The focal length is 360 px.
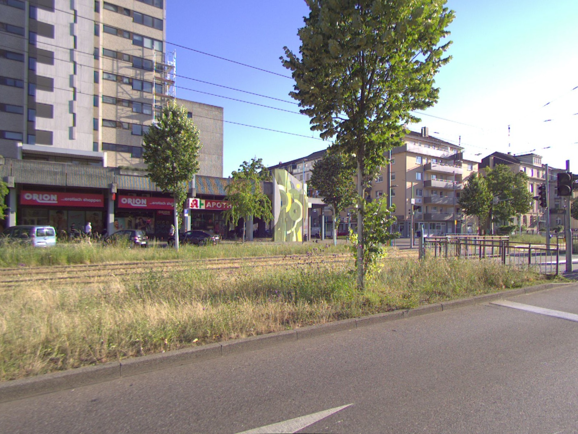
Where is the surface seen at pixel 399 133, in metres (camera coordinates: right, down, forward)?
(2.15, -1.55, 6.84)

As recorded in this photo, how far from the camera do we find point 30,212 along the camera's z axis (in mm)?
37745

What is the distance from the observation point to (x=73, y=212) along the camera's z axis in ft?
121

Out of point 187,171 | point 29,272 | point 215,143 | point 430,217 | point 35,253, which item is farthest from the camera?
point 430,217

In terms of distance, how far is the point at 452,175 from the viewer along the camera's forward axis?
66.9 meters

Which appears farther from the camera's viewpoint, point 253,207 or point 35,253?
point 253,207

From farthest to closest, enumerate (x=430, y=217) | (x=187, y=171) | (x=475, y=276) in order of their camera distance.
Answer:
(x=430, y=217) → (x=187, y=171) → (x=475, y=276)

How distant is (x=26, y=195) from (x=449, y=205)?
6160 centimetres

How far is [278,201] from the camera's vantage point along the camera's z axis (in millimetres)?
42203

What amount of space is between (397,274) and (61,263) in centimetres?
1080

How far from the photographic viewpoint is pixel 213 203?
128 feet

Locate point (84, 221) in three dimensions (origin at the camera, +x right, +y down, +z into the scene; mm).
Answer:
(-18395, 437, 32594)

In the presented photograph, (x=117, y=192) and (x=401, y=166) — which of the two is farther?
(x=401, y=166)

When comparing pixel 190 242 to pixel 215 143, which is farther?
pixel 215 143

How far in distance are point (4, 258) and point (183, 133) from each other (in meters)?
8.62

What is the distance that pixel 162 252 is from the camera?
603 inches

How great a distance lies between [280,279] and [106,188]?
33.0 metres

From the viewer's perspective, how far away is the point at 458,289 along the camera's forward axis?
7.25 meters

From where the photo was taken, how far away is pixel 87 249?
13.5 metres

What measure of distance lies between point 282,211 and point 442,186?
37.1 metres

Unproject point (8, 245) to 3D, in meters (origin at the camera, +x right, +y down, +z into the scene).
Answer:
(-9.77, 0.96, 12.68)

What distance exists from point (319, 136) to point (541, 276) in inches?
286

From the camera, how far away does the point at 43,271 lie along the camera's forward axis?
1025 centimetres
